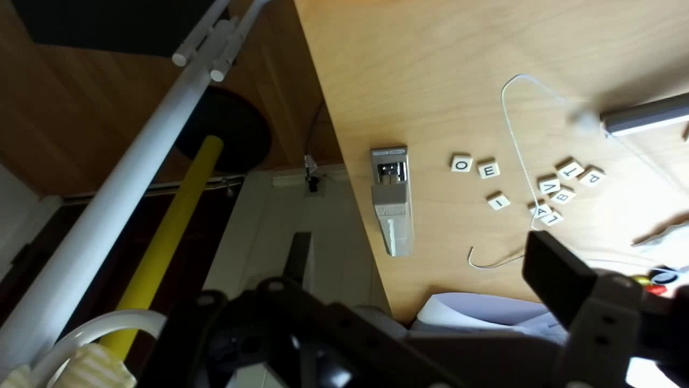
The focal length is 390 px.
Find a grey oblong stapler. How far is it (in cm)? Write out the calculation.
Pixel: (391, 190)
Endpoints: (373, 203), (410, 200)
Size in the image = sqrt((410 - 373)**2 + (203 - 200)**2) = 37 px
Real size ~ 3.6 cm
Distance from the camera = focal length * real size / size in the image = 390 * 3.6 / 37 = 37.9 cm
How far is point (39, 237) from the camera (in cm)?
162.7
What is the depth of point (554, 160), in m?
0.396
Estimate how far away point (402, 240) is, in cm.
45.0
